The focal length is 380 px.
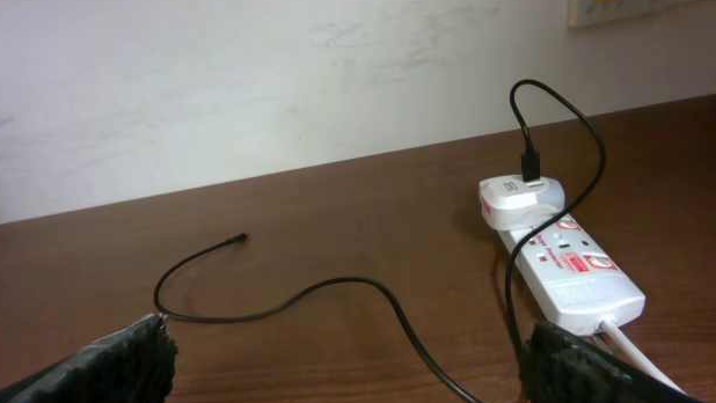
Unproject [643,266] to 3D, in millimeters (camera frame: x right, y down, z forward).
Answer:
(242, 55, 320)

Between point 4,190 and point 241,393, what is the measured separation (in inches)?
25.88

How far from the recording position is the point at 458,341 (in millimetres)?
289

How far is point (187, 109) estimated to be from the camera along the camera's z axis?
57.7 centimetres

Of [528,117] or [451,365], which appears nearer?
[451,365]

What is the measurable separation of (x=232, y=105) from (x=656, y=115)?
25.36 inches

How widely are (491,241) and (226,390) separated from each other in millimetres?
276

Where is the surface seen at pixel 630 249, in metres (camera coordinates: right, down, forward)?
(0.246, 0.043, 0.340)

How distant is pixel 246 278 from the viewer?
1.322 ft

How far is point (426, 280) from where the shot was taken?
0.351 m

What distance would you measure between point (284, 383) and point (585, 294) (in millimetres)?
232

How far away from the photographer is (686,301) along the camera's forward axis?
0.284 m

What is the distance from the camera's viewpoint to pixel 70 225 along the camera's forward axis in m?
0.608

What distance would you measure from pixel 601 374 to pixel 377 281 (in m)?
0.295

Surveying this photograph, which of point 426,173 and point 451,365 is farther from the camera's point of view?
point 426,173

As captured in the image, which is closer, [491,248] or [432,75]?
[491,248]

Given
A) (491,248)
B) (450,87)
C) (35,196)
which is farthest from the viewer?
(35,196)

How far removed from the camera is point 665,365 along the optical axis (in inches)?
9.67

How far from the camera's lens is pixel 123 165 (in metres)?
0.621

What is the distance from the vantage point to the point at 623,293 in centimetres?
27.0

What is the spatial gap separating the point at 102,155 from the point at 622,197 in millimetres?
743

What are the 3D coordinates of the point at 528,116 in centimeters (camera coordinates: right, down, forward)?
(27.2, -13.6, 60.2)

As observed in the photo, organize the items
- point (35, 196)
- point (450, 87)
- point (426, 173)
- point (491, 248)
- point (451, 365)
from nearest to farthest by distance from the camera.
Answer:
1. point (451, 365)
2. point (491, 248)
3. point (426, 173)
4. point (450, 87)
5. point (35, 196)
